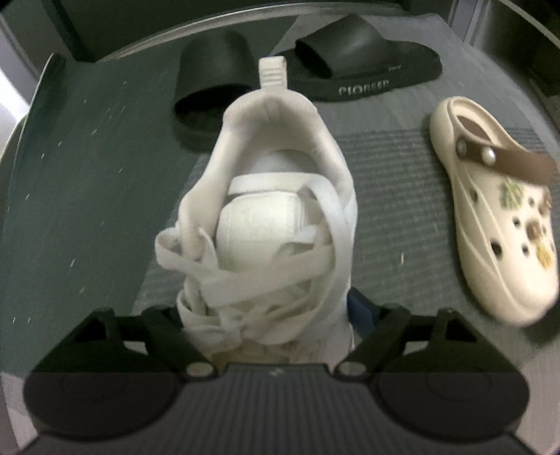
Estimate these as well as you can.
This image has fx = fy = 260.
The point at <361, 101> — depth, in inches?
12

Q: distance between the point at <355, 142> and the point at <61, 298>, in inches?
15

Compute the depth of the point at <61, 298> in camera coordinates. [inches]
9

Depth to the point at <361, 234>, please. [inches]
9

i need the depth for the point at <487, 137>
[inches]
8

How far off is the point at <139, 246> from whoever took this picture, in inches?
9

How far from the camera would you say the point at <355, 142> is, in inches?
10

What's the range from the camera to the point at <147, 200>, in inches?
10

